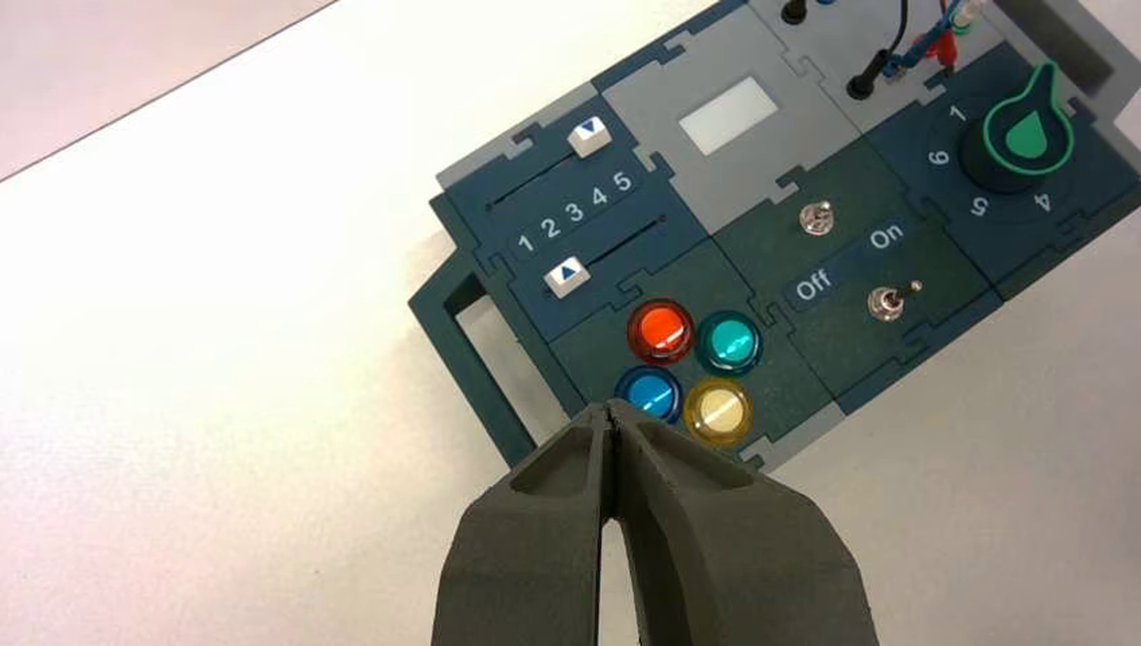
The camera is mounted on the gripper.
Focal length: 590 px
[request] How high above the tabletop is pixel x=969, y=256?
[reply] ~3.1 inches.
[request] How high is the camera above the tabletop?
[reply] ~14.1 inches.
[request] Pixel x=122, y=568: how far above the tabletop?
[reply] ~0.0 inches.
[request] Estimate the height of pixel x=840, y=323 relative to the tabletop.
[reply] ~3.0 inches.
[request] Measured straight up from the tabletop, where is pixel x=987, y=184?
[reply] ~3.3 inches.
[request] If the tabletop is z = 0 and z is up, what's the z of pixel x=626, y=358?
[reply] ~3.0 inches.
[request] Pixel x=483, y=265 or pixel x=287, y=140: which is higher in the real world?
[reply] Pixel x=483, y=265.
